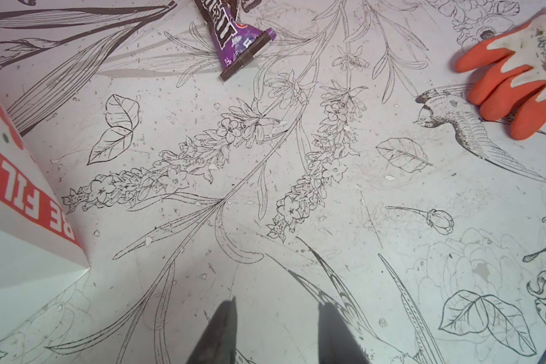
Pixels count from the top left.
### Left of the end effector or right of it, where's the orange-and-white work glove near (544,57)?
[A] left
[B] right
B

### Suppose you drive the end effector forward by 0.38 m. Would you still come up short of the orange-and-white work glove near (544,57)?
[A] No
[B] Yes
A

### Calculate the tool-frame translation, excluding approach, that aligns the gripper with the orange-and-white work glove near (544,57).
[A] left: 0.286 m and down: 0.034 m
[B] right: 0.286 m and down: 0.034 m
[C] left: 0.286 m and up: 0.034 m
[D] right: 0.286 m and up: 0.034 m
D

